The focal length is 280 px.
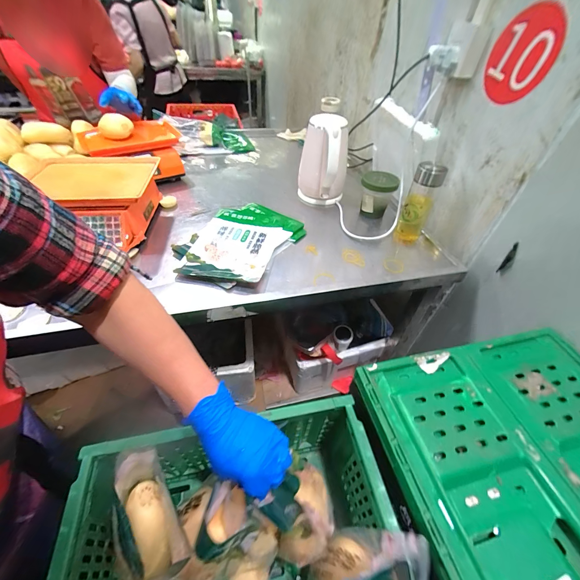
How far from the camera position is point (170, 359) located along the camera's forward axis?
32.1 cm

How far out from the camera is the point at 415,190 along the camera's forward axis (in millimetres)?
684

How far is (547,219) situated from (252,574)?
2.555 feet

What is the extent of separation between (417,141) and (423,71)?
15.5 cm

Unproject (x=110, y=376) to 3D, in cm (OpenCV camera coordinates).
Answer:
(-65.0, 31.4, 99.8)

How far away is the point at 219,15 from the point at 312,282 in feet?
8.042

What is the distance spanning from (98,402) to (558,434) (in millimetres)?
1210

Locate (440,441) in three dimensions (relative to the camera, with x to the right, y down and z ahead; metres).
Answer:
(0.204, 0.205, 0.374)

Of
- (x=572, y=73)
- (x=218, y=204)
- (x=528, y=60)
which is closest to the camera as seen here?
(x=572, y=73)

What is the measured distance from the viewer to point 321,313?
0.953 m

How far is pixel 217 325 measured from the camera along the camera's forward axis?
3.487 feet

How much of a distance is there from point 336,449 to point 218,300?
0.375m

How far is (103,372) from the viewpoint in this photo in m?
0.988

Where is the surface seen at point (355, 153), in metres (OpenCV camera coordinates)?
(0.246, -0.514, 1.042)

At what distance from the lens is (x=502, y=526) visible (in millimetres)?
316

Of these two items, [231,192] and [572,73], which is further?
[231,192]

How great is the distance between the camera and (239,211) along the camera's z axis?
0.794 metres

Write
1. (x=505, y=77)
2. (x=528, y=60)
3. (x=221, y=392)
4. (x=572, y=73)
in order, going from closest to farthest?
(x=221, y=392), (x=572, y=73), (x=528, y=60), (x=505, y=77)

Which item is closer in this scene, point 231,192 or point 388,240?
point 388,240

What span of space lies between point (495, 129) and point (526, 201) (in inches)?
6.78

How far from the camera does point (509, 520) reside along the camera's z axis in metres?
0.322

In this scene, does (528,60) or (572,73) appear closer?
(572,73)

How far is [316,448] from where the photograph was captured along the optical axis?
574 mm
